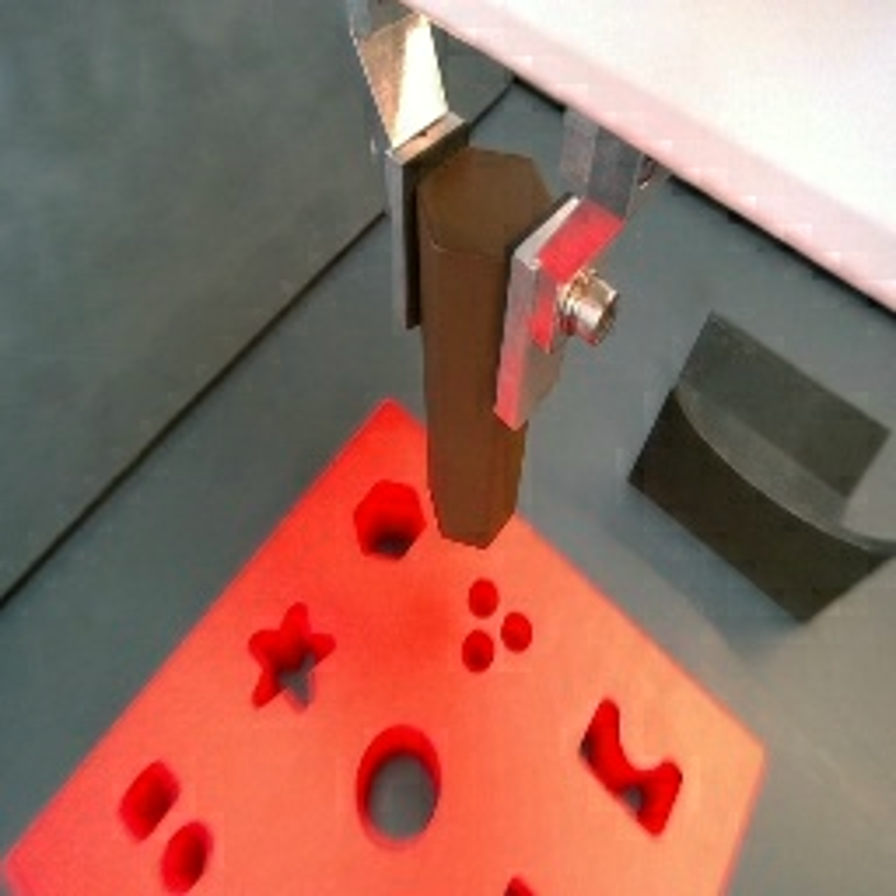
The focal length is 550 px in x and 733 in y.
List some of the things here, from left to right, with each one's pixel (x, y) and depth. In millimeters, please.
red board with holes: [568, 754]; 240 mm
black curved block: [747, 453]; 364 mm

